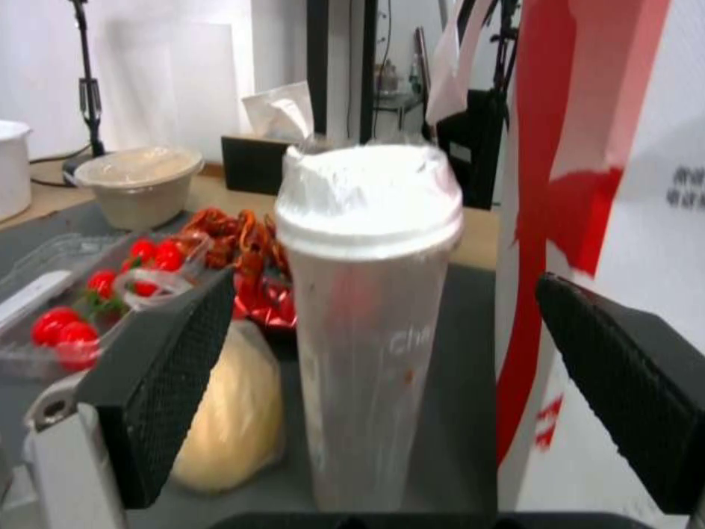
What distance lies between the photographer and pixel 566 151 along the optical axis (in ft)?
0.521

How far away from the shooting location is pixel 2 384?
286 mm

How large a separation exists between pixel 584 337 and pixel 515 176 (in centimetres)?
15.9

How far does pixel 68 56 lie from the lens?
895 millimetres

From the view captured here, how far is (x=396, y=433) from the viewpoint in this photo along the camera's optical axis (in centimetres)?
18.8

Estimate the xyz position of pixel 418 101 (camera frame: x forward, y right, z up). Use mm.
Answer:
(2306, 424, 780)

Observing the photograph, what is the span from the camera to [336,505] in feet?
0.675

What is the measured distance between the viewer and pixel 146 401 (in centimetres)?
7.2

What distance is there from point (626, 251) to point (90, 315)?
0.410 metres

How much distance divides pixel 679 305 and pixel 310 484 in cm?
20.1

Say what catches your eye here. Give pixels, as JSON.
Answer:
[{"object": "clear cup", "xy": [367, 309]}]

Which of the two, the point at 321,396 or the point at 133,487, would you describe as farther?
the point at 321,396

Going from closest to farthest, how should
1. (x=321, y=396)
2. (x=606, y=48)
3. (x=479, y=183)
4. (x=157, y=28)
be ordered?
1. (x=606, y=48)
2. (x=321, y=396)
3. (x=157, y=28)
4. (x=479, y=183)

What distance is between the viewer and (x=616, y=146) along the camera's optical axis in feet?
0.423

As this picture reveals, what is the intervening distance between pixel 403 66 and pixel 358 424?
8.664ft

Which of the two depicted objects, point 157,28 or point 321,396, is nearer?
point 321,396

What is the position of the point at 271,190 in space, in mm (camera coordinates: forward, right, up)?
(712, -158, 108)

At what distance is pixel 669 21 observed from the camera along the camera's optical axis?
117 millimetres
